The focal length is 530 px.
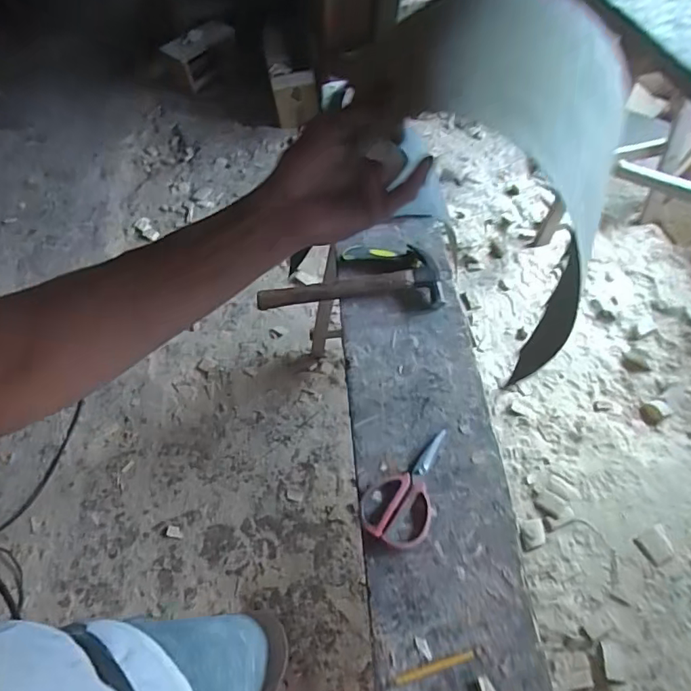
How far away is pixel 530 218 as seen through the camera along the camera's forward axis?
2.046 metres

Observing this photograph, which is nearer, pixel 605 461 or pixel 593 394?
pixel 605 461

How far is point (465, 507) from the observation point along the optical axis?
738mm

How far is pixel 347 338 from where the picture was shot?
0.948 meters

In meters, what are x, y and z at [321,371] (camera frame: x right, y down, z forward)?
(-0.076, 0.083, 1.673)

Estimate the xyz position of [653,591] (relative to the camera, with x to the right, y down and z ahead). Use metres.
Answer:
(0.722, 0.576, 1.234)

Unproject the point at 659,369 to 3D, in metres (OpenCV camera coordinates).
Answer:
(0.975, 0.075, 1.635)

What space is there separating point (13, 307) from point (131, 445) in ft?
4.232

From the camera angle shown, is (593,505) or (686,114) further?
(686,114)

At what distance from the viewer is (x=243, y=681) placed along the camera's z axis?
2.012ft

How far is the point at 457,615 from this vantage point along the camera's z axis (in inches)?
25.87

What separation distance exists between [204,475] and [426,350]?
89.3cm

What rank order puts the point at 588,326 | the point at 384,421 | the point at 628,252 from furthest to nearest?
the point at 628,252 > the point at 588,326 > the point at 384,421

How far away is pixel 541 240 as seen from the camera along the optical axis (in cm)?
193.5

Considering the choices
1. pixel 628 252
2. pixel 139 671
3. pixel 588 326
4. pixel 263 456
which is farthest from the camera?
pixel 628 252

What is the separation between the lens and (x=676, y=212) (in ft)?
6.179

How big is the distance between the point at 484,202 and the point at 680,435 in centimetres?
113.0

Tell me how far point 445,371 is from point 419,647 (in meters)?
0.406

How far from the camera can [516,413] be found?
1.541m

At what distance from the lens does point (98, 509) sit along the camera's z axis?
1.471m

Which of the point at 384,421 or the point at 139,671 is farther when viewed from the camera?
the point at 384,421

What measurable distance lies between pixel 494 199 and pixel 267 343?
3.645 ft

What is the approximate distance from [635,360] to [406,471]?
1226mm
